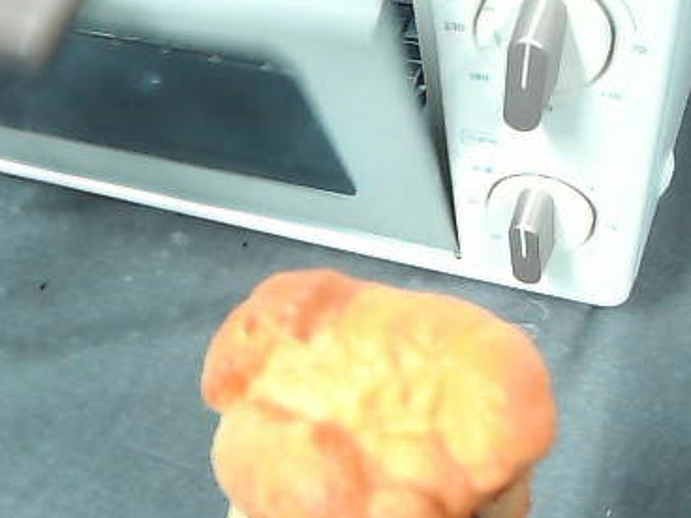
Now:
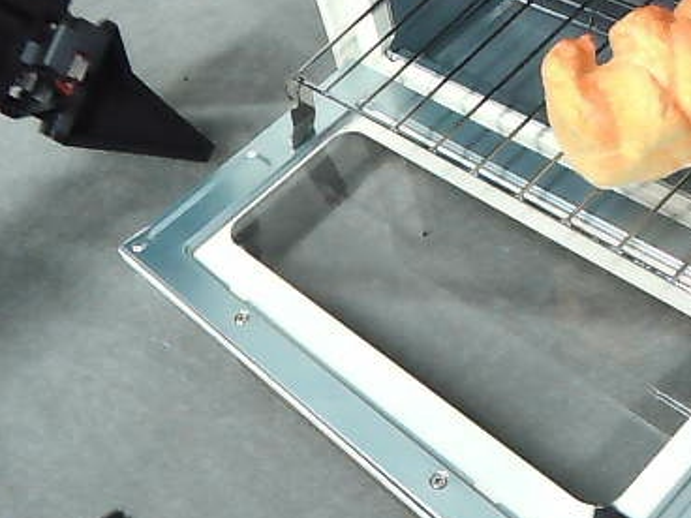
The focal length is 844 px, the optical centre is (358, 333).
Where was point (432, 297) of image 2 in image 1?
[65, 348]
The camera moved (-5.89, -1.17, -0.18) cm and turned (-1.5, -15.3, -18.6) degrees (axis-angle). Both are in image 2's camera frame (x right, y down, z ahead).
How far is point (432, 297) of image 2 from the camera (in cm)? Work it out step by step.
In image 1: (65, 348)
Lens distortion: small
With the camera's turn undone = (65, 348) rotated by (1.5, 15.3, 18.6) degrees = (311, 272)
Parallax in x = 311 − 432 = -121 px
Pixels from centre = 311 − 358 = -47 px
Depth = (focal length × move right − pixels from centre × move ahead) ÷ parallax = (844 × (-5.89) − (-47) × (-0.18)) ÷ (-121) = (-4971.16 − 8.46) ÷ (-121) = -4979.62 ÷ (-121) = 41.2 cm
